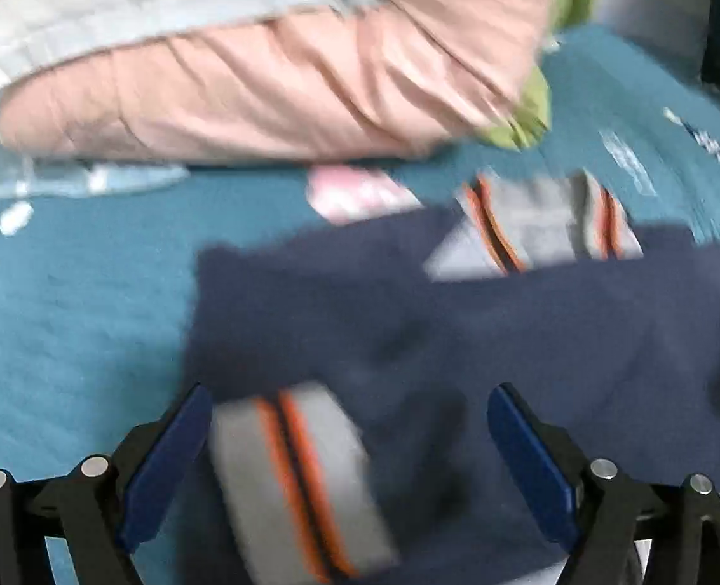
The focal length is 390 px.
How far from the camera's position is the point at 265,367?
173mm

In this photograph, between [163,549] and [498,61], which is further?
[498,61]

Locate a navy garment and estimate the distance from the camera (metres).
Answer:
[539,331], 0.188 metres

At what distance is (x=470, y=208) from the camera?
0.235 metres

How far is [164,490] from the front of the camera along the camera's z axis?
7.3 centimetres

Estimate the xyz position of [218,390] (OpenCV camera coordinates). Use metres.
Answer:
(-0.064, 0.045, 0.165)

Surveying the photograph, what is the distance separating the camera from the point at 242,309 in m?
0.191

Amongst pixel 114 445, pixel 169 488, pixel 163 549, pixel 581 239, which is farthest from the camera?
pixel 581 239

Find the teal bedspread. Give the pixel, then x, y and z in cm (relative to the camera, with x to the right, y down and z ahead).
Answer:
(31,331), at (-20.3, 2.5, 17.5)

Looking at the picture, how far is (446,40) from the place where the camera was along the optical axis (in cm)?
18.3

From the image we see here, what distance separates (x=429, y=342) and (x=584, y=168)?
0.217m

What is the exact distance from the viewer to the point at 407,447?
0.155 meters

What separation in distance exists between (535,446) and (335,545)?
0.312 feet

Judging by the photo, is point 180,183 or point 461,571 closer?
point 461,571

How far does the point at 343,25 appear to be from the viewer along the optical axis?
0.184m

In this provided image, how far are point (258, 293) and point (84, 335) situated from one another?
107mm

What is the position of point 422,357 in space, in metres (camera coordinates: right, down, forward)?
(0.029, 0.031, 0.180)

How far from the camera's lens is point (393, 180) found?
0.247 metres

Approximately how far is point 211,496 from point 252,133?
204mm
